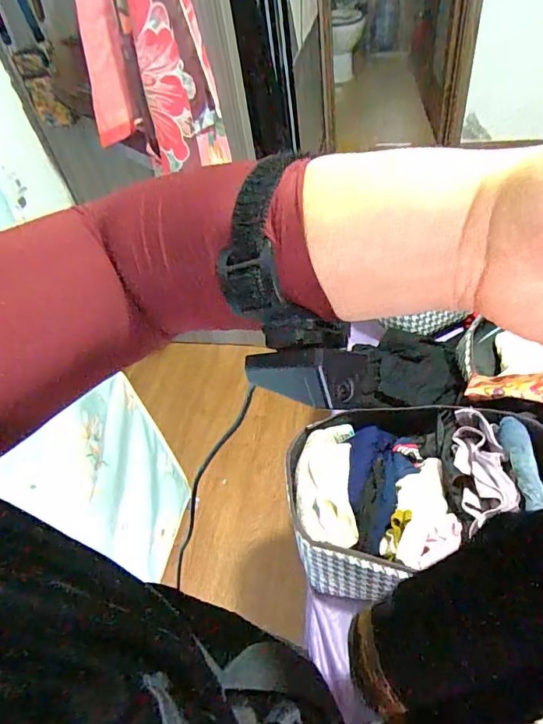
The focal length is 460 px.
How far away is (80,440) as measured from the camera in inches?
33.15

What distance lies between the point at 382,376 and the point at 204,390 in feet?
2.886

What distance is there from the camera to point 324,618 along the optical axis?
816mm

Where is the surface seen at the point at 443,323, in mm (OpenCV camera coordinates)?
(461, -91, 1205)

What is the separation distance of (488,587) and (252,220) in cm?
51.6

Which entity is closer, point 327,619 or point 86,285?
point 86,285

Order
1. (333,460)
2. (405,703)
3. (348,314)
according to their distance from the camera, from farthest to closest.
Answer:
1. (333,460)
2. (405,703)
3. (348,314)

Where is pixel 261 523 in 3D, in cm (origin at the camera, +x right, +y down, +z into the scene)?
(-2.6, 52.4, 142.9)

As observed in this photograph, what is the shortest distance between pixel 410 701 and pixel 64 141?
1.648 metres

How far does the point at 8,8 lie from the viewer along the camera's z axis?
1338mm

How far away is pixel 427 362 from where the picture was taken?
1121mm

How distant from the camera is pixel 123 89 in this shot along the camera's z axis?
1.287 metres

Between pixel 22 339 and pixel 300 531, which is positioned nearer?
pixel 22 339

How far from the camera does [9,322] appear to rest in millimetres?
264

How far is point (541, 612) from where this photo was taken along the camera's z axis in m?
0.462

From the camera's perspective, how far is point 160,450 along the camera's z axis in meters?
1.296

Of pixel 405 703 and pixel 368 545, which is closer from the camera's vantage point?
pixel 405 703

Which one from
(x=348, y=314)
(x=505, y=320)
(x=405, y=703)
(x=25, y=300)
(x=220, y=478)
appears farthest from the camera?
(x=220, y=478)

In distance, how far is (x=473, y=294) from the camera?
0.569 feet

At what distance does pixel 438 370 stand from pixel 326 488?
1.541 ft

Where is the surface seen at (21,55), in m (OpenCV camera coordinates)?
(-0.649, -0.791, 1.402)

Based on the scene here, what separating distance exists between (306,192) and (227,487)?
1.434 metres

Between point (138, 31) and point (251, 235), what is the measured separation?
3.878 feet
